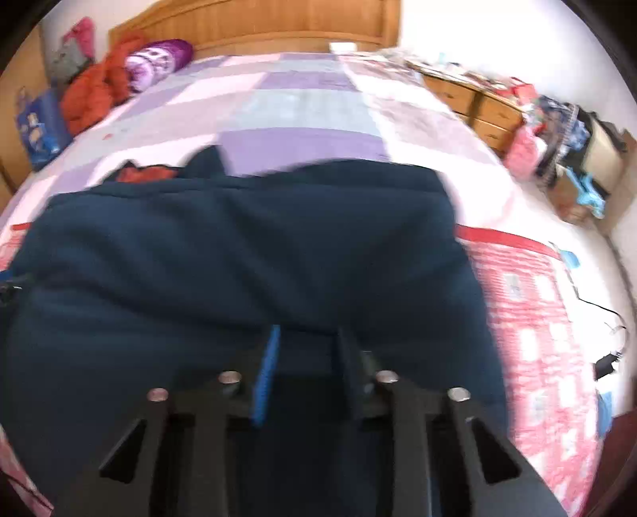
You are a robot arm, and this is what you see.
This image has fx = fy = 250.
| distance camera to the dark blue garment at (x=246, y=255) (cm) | 13.1 |
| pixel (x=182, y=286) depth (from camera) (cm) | 12.6 |
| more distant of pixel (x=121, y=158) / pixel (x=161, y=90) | pixel (x=161, y=90) |
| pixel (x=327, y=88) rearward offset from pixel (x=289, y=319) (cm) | 49.5 |
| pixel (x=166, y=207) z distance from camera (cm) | 13.6 |
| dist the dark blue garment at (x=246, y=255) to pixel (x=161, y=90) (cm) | 129.7 |
